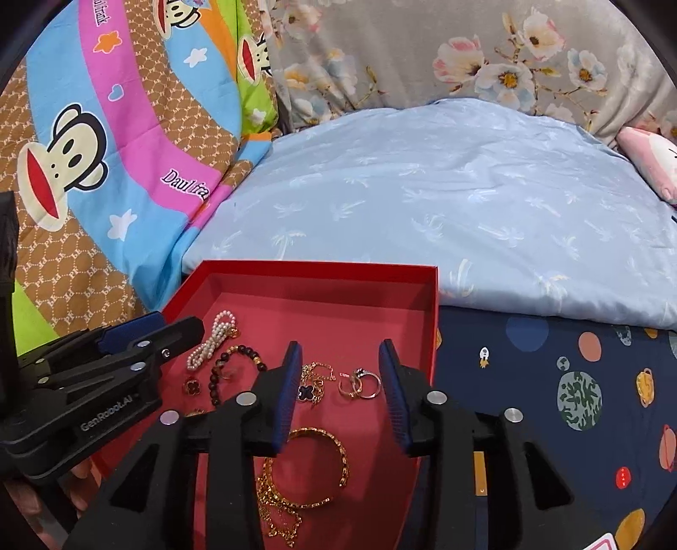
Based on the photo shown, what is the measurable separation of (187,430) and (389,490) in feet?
0.406

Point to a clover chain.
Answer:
[307,391]

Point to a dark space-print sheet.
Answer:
[571, 381]

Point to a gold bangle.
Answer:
(313, 466)

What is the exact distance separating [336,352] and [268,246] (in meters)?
0.142

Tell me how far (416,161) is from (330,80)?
25.51 inches

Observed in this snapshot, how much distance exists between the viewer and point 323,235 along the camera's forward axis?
0.897 feet

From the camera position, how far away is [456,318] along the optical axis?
203mm

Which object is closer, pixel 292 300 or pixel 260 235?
pixel 292 300

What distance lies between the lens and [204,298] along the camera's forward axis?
0.263 m

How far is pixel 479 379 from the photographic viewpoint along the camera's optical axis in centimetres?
16.1

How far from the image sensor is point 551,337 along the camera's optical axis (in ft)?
0.540

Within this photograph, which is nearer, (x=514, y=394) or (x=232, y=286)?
(x=514, y=394)

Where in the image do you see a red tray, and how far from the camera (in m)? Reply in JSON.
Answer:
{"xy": [322, 268], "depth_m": 0.215}

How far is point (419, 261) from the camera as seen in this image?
0.713ft

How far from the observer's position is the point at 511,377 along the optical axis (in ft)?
0.507

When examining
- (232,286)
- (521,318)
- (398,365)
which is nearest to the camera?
(398,365)

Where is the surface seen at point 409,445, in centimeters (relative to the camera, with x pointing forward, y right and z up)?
(6.3, 2.0, -4.6)

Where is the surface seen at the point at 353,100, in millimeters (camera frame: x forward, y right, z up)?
(782, 46, 673)

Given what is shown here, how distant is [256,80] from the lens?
592 mm

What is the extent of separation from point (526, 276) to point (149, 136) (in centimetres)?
62.2
